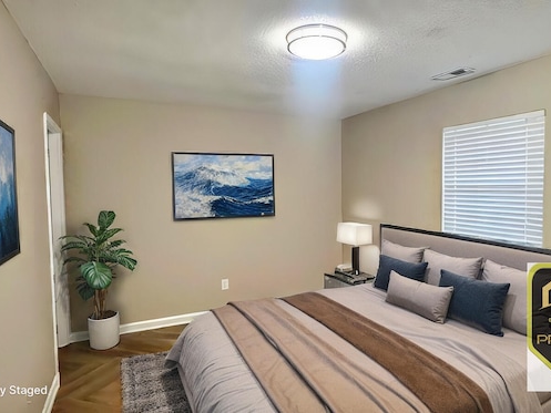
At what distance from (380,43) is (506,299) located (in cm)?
193

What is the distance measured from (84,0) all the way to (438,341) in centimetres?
276

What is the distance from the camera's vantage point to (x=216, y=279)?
14.5ft

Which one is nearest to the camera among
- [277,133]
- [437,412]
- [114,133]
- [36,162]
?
[437,412]

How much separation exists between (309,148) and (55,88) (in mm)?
2846

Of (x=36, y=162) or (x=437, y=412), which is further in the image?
(x=36, y=162)

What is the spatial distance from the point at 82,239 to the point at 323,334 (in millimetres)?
2626

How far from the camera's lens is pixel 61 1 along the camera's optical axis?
1915 mm

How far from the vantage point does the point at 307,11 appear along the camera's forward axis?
76.0 inches

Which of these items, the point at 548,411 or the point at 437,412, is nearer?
the point at 437,412

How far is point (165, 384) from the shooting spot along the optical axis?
2.91 metres

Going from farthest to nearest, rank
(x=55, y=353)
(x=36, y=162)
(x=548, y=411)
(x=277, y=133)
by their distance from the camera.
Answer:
1. (x=277, y=133)
2. (x=55, y=353)
3. (x=36, y=162)
4. (x=548, y=411)

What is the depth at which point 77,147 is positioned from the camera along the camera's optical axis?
12.4 feet

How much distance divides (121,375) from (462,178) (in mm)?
3448

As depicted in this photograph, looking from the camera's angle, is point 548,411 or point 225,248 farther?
point 225,248

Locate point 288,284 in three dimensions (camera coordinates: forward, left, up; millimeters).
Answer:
(4827, -187, -1035)

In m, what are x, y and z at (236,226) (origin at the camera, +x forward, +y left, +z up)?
(4.49, 0.47, -0.25)

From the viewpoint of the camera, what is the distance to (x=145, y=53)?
8.53 feet

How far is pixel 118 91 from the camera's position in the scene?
3622mm

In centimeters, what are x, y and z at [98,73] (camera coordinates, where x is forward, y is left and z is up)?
(307, 144, 109)

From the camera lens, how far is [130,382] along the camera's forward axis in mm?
2976

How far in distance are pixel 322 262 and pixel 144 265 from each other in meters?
2.29

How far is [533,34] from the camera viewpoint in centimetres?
216
